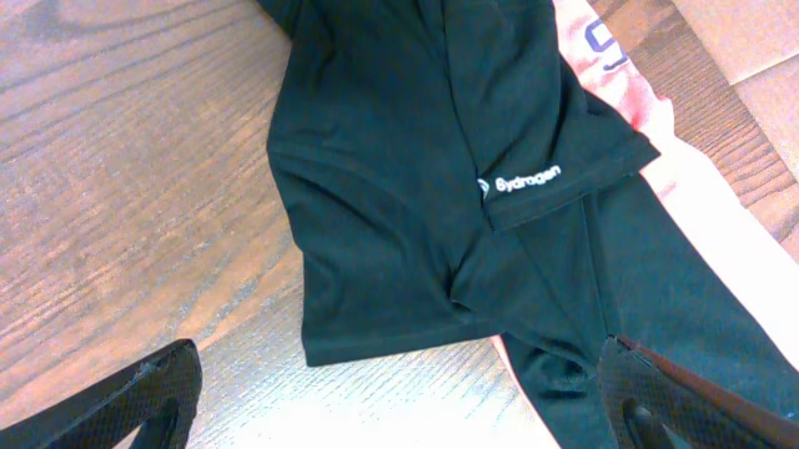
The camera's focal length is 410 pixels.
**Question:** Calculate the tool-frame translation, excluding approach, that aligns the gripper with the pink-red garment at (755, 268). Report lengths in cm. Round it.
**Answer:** right: 30 cm, then down: 10 cm

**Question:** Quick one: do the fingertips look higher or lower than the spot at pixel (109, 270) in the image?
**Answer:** lower

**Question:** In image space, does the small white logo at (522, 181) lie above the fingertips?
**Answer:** yes

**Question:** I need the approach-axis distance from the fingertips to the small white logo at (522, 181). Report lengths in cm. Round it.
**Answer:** 22 cm

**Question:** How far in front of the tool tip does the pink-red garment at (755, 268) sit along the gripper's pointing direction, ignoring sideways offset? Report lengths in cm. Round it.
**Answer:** 22 cm

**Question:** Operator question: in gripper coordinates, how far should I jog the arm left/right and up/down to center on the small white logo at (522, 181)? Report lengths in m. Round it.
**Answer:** right: 0.09 m, then down: 0.03 m

